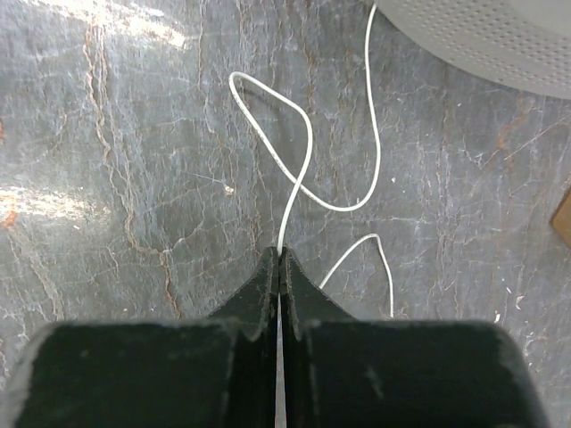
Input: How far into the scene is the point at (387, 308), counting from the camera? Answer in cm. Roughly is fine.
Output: 22 cm
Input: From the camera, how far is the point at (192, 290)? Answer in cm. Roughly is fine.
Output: 17 cm
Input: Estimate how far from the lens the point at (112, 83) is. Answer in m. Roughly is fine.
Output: 0.14 m
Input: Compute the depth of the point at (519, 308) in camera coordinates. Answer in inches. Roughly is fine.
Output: 11 in
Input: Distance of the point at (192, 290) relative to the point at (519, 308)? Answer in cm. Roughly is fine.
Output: 26 cm
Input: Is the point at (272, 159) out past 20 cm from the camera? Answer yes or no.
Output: no
